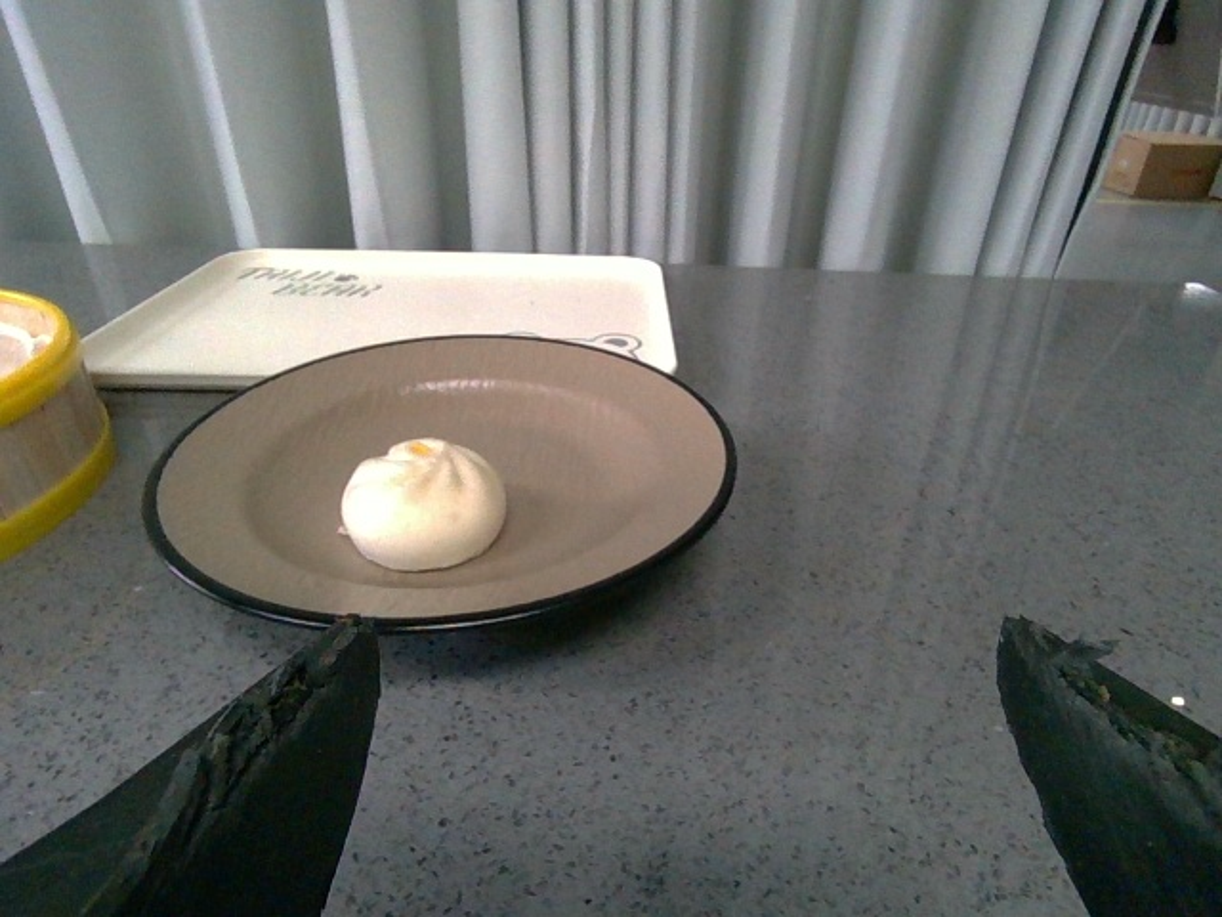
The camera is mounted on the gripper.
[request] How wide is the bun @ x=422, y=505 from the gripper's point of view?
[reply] About 5.9 centimetres.
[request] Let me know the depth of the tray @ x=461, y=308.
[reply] About 58.5 centimetres.
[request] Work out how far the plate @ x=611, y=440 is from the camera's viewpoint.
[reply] About 34.5 centimetres.
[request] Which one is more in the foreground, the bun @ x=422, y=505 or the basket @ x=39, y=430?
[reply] The bun.
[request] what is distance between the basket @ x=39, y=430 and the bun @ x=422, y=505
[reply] About 19.4 centimetres.
